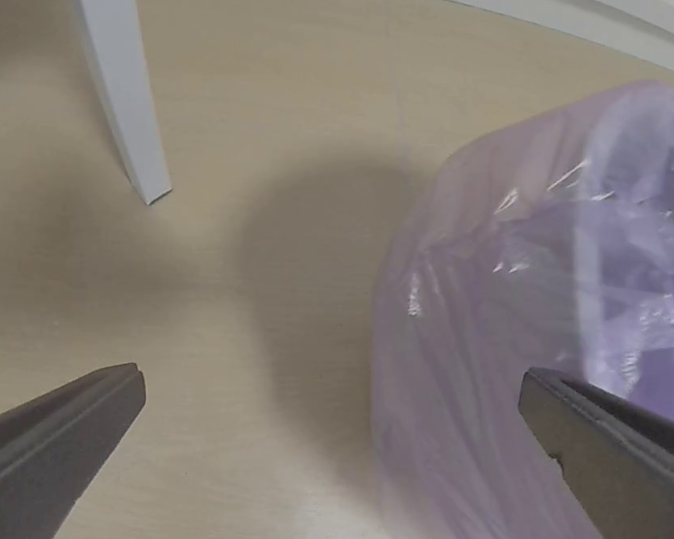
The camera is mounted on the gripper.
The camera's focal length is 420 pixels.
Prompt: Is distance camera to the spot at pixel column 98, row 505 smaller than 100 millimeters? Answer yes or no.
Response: no

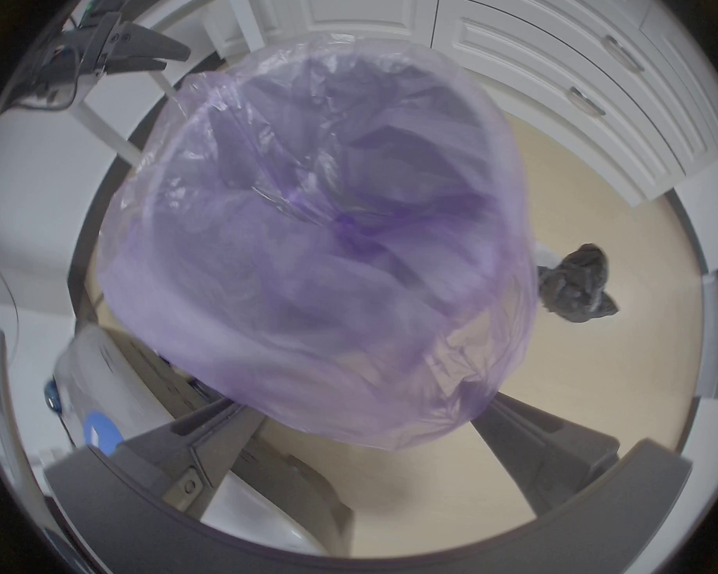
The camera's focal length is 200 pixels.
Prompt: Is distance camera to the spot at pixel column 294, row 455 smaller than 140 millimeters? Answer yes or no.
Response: no

